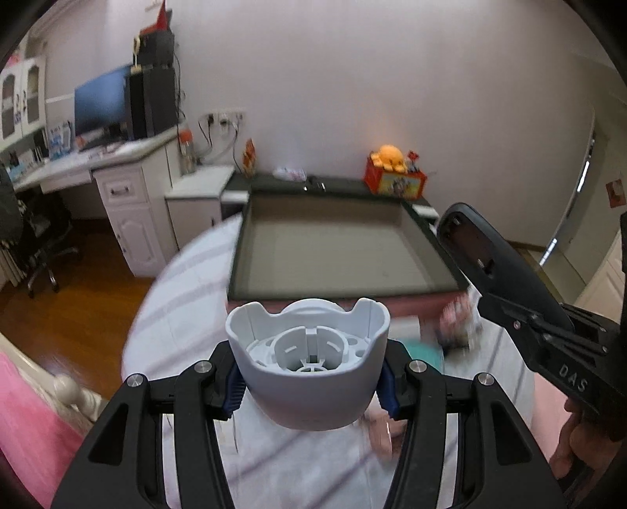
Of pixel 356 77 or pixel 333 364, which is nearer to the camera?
pixel 333 364

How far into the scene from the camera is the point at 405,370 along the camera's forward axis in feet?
0.241

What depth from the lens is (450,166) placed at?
1403 millimetres

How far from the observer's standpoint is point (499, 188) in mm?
1495

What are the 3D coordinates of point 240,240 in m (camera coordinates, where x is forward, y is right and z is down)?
(0.275, -0.079, -0.020)

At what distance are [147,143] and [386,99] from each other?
1.280 meters

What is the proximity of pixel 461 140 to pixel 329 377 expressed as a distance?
1804 millimetres

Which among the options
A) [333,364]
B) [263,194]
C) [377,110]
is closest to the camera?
[333,364]

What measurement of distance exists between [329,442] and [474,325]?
0.209 meters

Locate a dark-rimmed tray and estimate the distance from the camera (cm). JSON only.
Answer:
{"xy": [345, 250], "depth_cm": 36.5}

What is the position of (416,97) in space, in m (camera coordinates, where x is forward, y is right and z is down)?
(1.106, 0.653, -0.962)

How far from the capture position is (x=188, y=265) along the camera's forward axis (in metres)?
0.310

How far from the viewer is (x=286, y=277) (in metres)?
0.311

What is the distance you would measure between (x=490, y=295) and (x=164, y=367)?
29.4 centimetres

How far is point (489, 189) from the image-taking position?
4.941 ft

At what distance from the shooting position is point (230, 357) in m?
0.082

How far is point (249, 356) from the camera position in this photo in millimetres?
68

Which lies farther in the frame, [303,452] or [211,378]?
[303,452]
